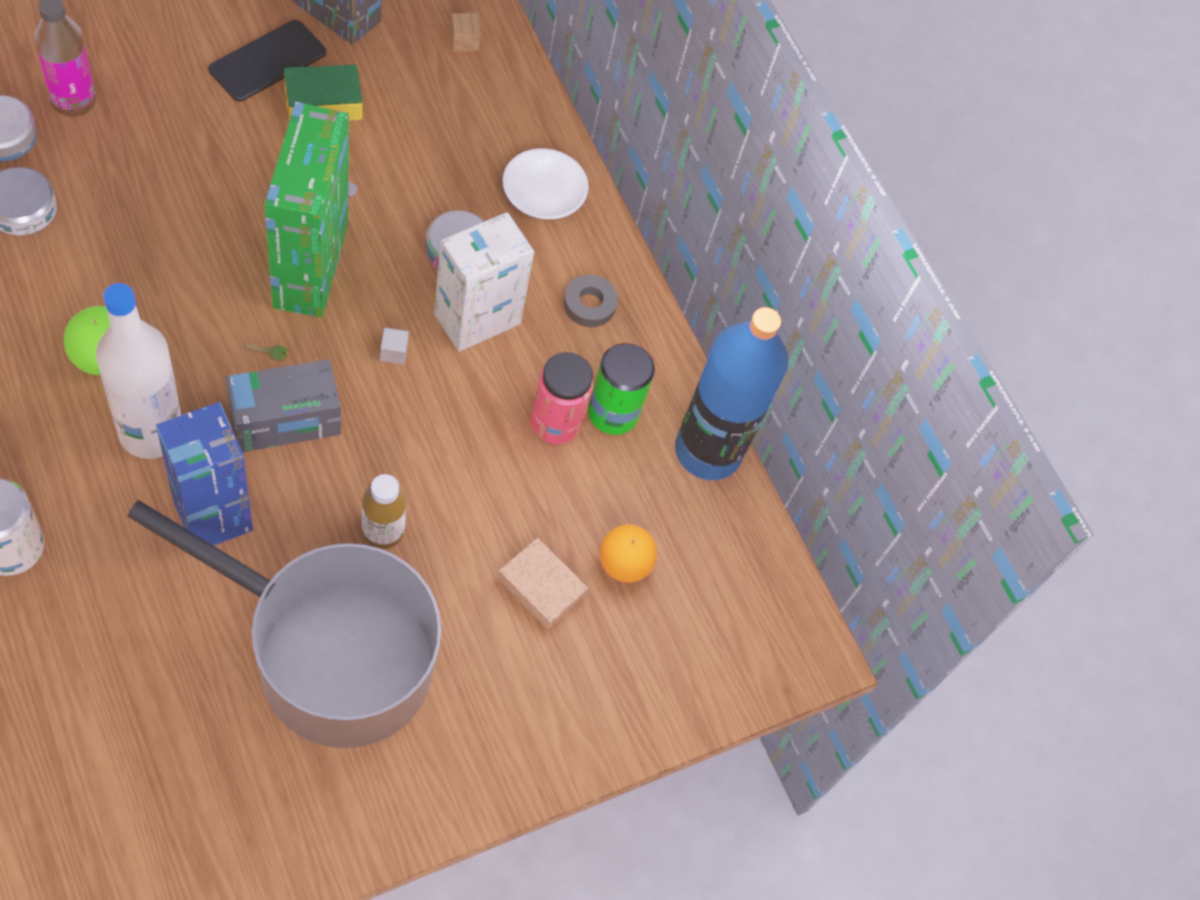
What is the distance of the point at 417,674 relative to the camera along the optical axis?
1802mm

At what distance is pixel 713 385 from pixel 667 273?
597 mm

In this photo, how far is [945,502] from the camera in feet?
5.939

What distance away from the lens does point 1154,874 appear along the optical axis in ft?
8.599

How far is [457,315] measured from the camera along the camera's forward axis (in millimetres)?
1944

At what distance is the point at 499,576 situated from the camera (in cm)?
186.3

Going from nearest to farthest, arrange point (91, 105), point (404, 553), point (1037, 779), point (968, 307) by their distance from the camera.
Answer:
point (404, 553) → point (91, 105) → point (1037, 779) → point (968, 307)

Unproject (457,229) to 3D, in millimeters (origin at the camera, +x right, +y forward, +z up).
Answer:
(-184, 2045, 285)

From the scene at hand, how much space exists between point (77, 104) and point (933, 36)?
6.496 feet

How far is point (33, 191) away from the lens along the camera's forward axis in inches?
78.02

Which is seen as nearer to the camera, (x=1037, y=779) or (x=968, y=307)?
(x=1037, y=779)

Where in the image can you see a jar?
[562, 398]

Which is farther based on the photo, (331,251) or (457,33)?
(457,33)

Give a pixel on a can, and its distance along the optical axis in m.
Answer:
(620, 388), 1.876 m

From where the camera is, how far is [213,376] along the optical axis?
194.0 cm

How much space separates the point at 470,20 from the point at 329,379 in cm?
62.5

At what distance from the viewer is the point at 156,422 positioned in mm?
1809

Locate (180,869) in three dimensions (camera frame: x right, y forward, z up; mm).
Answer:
(-443, 1673, -443)

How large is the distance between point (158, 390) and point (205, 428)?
0.107 metres
